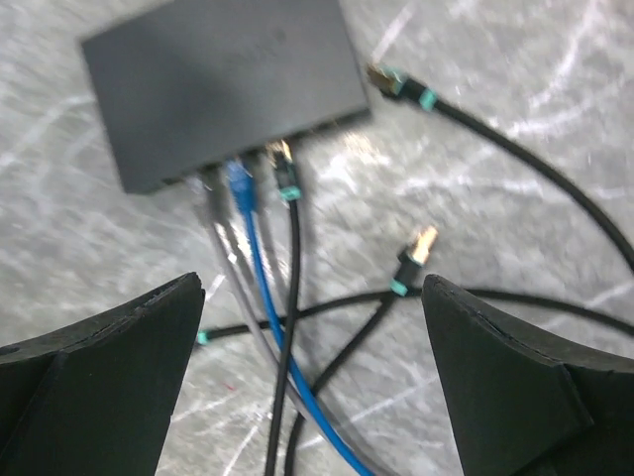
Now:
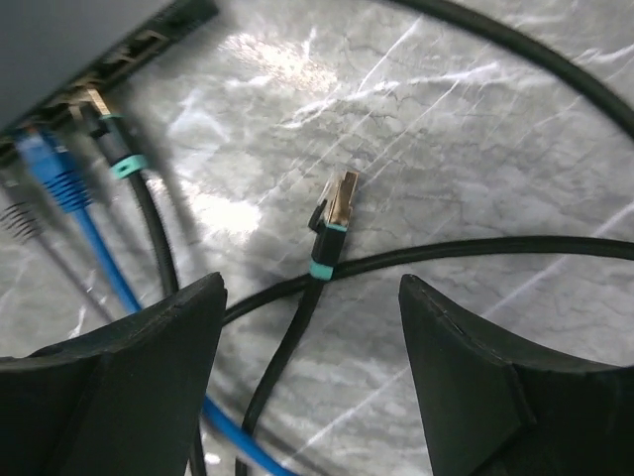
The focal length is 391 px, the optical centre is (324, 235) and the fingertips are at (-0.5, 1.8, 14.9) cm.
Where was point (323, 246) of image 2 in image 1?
[404, 272]
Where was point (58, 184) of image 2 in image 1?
[243, 195]
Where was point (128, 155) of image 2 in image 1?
[292, 185]
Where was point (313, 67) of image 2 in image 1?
[420, 161]
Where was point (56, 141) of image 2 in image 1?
[248, 168]
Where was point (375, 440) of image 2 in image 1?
[402, 429]
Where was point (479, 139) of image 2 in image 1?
[518, 227]
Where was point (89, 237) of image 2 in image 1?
[248, 232]
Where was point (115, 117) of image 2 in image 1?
[293, 162]
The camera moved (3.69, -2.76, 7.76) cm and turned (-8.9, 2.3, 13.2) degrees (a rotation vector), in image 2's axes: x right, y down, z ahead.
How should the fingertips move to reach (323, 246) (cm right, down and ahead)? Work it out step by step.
In image 1: (404, 272)
Lens distortion: small
Without the rotation = (404, 272) rotated by (8.9, -2.3, -13.2) degrees = (387, 194)
Shift in x = 387 - 323 = 64 px
Pixels from centre = 387 - 324 = 63 px
Depth = (focal length * move right - pixels from centre * move ahead) / shift = (391 * 3.69 - 63 * 7.76) / 64 = (1442.79 - 488.88) / 64 = 953.91 / 64 = 14.9 cm
Right of the camera = (x - centre x) * depth / focal length = (323 - 324) * 14.9 / 391 = 0.0 cm
Down from the camera = (y - centre y) * depth / focal length = (246 - 235) * 14.9 / 391 = 0.4 cm
Offset = (right, down, depth) - fingertips = (0.0, 0.4, 14.9) - (-0.5, 1.8, 14.9) = (0.5, -1.4, 0.0) cm
Would the fingertips close on that exact spot? maybe
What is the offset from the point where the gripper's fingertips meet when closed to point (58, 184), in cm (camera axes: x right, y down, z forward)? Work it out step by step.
In image 1: (243, 195)
Lens distortion: small
Without the rotation = (243, 195) rotated by (8.9, -2.3, -13.2) degrees = (210, 154)
Shift in x = 210 - 58 = 152 px
Pixels from centre = 210 - 324 = -114 px
Depth = (focal length * move right - pixels from centre * move ahead) / shift = (391 * 3.69 - (-114) * 7.76) / 152 = (1442.79 - (-884.64)) / 152 = 2327.43 / 152 = 15.3 cm
Right of the camera = (x - centre x) * depth / focal length = (58 - 324) * 15.3 / 391 = -10.4 cm
Down from the camera = (y - centre y) * depth / focal length = (184 - 235) * 15.3 / 391 = -2.0 cm
Offset = (right, down, depth) - fingertips = (-10.4, -2.0, 15.3) - (-0.5, 1.8, 14.9) = (-9.9, -3.8, 0.4) cm
Would the fingertips close on that exact spot? no
